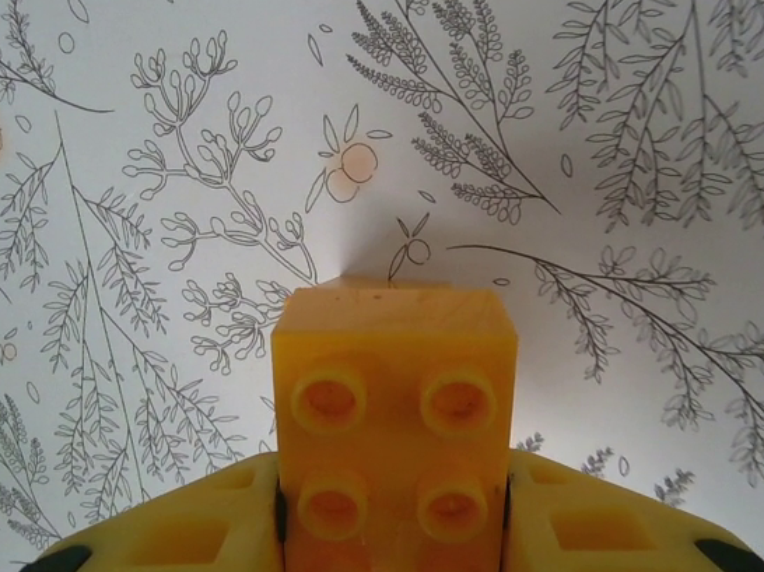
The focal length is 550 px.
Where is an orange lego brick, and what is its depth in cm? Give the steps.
Location: (393, 378)
Edges: (279, 446), (507, 446)
Size in pixels = 507 - 279 = 228 px
Real size ~ 3.2 cm
Depth = focal length * real size / size in pixels = 550 * 3.2 / 228 = 7.7 cm
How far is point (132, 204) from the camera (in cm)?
17.0
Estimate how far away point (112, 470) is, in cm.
18.5
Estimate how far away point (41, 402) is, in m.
0.189
